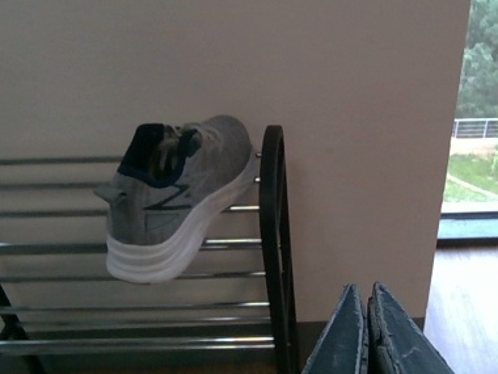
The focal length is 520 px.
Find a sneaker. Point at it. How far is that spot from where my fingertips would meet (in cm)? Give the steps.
Where the fingertips would meet: pixel (365, 299), depth ≈ 10.0 cm
Sneaker: pixel (180, 176), depth ≈ 48.3 cm
Ahead = object depth − fingertip depth = 48.3 − 10.0 = 38.3 cm
Right of the fingertips ≈ -14.1 cm
Down from the fingertips ≈ -2.7 cm
Total distance = √(ahead² + right² + down²) = √(38.3² + (-14.1)² + (-2.7)²) = 40.9 cm
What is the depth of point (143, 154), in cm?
49.7
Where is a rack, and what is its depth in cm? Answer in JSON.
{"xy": [13, 327], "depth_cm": 80.2}
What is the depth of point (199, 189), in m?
0.51
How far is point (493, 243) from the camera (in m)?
1.34
